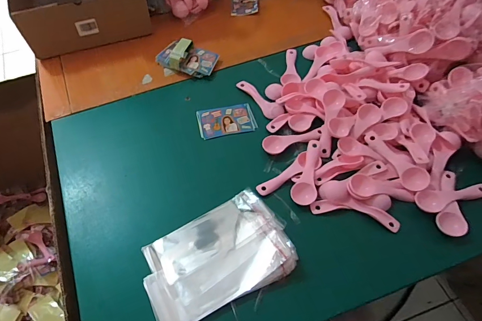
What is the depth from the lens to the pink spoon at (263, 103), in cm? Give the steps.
Edges: (236, 84), (281, 115)
Actual span across the line of sight ≈ 10.1 cm
Span in pixels = √((281 − 236)² + (115 − 84)²) = 55 px
Focal length ≈ 320 px
Depth = focal length × actual span ÷ span in pixels = 320 × 10.1 ÷ 55 = 58.8 cm
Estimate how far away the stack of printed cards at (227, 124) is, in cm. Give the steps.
Edges: (198, 126), (253, 116)
Actual span across the line of sight ≈ 10.1 cm
Span in pixels = √((253 − 198)² + (126 − 116)²) = 56 px
Depth = focal length × actual span ÷ span in pixels = 320 × 10.1 ÷ 56 = 57.7 cm
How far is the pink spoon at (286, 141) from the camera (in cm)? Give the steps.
Edges: (262, 146), (319, 137)
Actual span across the line of sight ≈ 9.7 cm
Span in pixels = √((319 − 262)² + (146 − 137)²) = 58 px
Depth = focal length × actual span ÷ span in pixels = 320 × 9.7 ÷ 58 = 53.5 cm
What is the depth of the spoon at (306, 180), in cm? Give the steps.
Edges: (318, 141), (295, 203)
Actual span across the line of sight ≈ 10.1 cm
Span in pixels = √((318 − 295)² + (203 − 141)²) = 66 px
Depth = focal length × actual span ÷ span in pixels = 320 × 10.1 ÷ 66 = 49.0 cm
